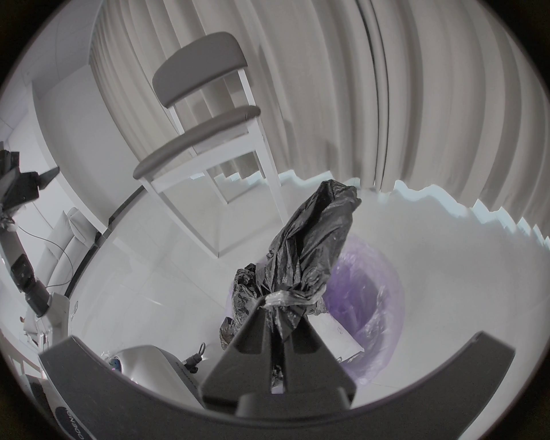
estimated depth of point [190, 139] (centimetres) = 27
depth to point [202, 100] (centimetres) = 70
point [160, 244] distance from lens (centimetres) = 80
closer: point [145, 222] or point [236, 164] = point [236, 164]
